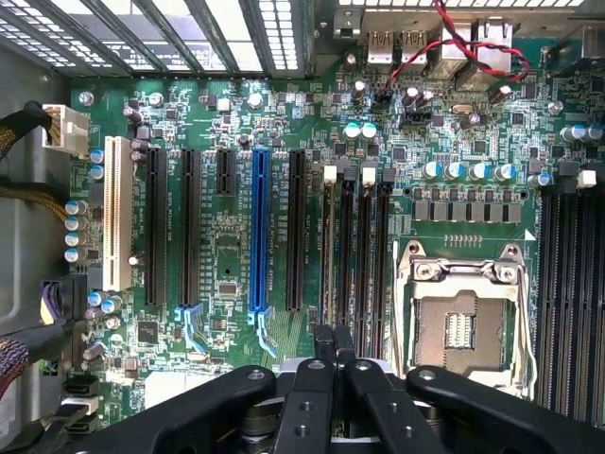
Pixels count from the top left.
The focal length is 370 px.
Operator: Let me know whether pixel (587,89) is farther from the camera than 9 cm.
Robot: Yes
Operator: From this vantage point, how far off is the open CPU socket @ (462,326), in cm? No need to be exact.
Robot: The camera sees the open CPU socket @ (462,326) at a depth of 21 cm.
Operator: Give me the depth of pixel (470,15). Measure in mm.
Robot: Seen from the camera, pixel (470,15) lies at a depth of 175 mm.
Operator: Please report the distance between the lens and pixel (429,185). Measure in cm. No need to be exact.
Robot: The range from the camera to pixel (429,185) is 21 cm.
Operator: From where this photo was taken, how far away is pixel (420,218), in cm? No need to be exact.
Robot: The camera is separated from pixel (420,218) by 21 cm.
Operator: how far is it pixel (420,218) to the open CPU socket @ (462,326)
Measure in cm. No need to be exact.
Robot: Going straight from pixel (420,218) to the open CPU socket @ (462,326) covers 7 cm.
